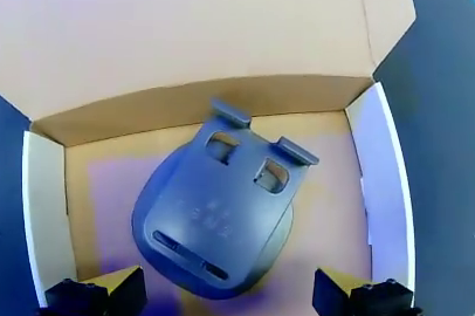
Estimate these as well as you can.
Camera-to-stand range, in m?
0.110
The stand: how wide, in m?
0.079
